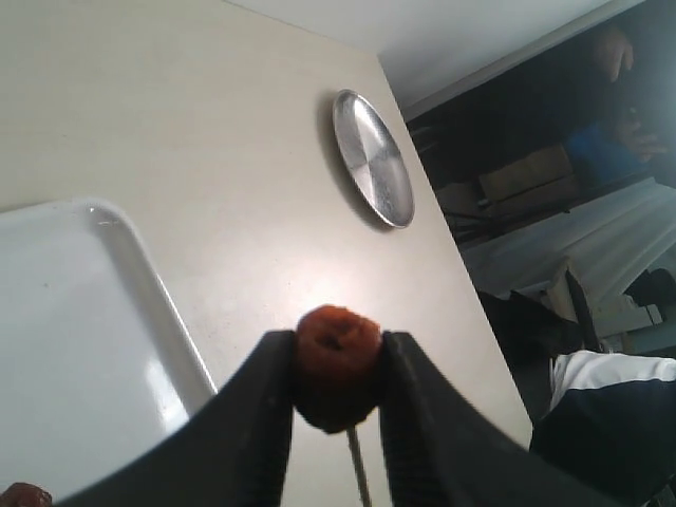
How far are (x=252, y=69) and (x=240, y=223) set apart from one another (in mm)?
195

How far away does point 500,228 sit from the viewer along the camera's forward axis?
212.9 centimetres

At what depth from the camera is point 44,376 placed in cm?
25.8

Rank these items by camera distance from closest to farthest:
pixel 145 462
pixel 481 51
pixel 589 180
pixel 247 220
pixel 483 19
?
pixel 145 462
pixel 247 220
pixel 483 19
pixel 481 51
pixel 589 180

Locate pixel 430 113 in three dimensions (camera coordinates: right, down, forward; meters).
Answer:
(0.259, -0.321, 1.437)

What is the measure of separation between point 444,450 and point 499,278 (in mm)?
2009

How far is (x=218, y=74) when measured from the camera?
48.2cm

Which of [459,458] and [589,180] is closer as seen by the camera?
[459,458]

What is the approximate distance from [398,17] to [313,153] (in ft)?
1.151

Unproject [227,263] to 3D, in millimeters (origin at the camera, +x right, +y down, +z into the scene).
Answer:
(-84, 26, 399)

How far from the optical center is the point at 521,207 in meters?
3.336

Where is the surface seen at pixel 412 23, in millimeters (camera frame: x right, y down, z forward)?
(123, -335, 850)

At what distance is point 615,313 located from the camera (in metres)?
1.807

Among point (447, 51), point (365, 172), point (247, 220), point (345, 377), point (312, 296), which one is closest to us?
point (345, 377)

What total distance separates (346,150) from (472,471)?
594 mm

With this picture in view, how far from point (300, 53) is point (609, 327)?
1.579 m

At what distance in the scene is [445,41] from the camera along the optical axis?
3.311ft

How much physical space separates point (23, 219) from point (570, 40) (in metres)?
1.290

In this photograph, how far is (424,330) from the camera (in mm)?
654

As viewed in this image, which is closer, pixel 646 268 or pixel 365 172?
pixel 365 172

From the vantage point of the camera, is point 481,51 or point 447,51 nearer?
point 447,51

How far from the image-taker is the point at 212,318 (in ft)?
1.203

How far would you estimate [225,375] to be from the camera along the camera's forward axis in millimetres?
357
